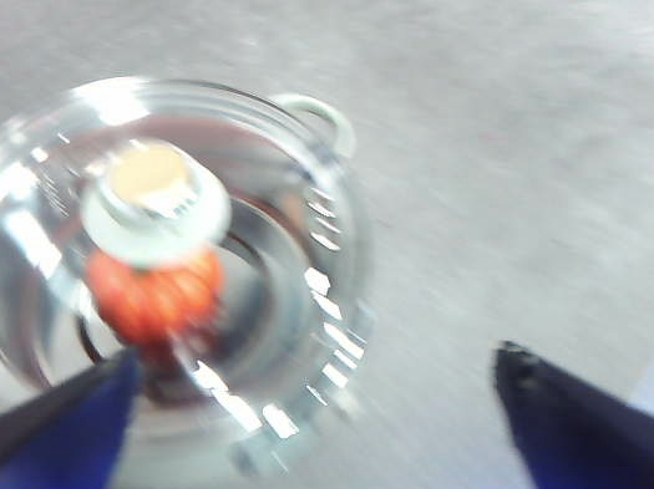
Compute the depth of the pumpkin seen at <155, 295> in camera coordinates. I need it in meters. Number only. 0.314
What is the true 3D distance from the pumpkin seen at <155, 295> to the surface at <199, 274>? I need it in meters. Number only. 0.028
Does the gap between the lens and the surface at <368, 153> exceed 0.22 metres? Yes
